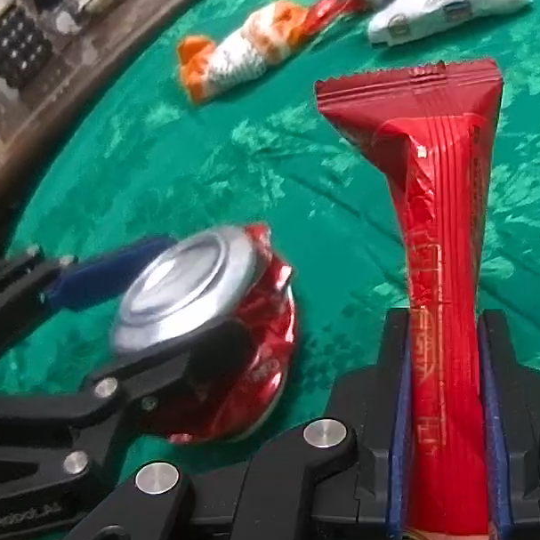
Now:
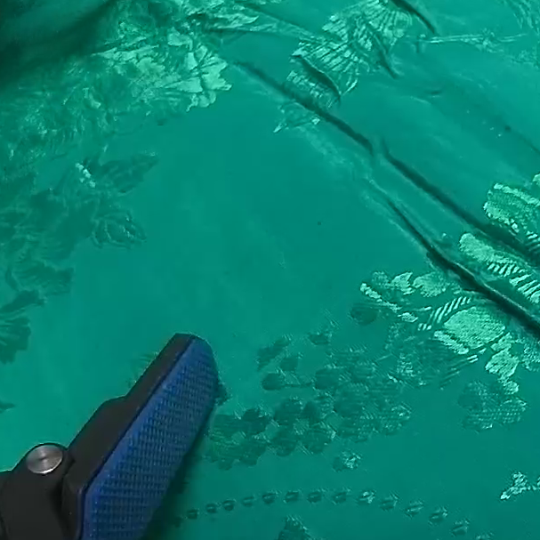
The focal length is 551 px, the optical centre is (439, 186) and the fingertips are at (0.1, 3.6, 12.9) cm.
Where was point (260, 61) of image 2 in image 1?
[302, 173]
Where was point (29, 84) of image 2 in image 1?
[168, 212]
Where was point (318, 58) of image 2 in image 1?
[334, 164]
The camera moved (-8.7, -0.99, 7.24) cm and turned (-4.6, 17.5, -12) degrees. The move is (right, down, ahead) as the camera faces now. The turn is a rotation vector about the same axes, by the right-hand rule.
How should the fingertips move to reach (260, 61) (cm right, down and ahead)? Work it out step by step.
Same point in image 1: (302, 173)
Lens distortion: noticeable, but triangulation still works here
Corrected for the turn = (302, 173) rotated by (4.6, -17.5, 12) degrees = (113, 72)
Shift in x = 113 − 260 = -147 px
Pixels from centre = 113 − 439 = -326 px
Depth = (focal length × move right − pixels from centre × move ahead) / shift = (551 × (-8.7) − (-326) × 7.24) / (-147) = (-4793.7 − (-2360.24)) / (-147) = -2433.46 / (-147) = 16.6 cm
Right of the camera ≈ -5.7 cm
Down from the camera ≈ -4.0 cm
Offset = (right, down, depth) − fingertips = (-5.7, -4.0, 16.6) − (0.1, 3.6, 12.9) = (-5.8, -7.6, 3.7) cm
Is that point where the fingertips would close? no
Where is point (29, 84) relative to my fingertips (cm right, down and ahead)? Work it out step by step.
Same point in image 1: (168, 212)
Lens distortion: too large to triangulate
Depth by eye ≈ 17.4 cm
Right of the camera ≈ -16.6 cm
Down from the camera ≈ -4.1 cm
Offset = (right, down, depth) − fingertips = (-16.6, -4.1, 17.4) − (0.1, 3.6, 12.9) = (-16.7, -7.7, 4.5) cm
Is that point where the fingertips would close? no
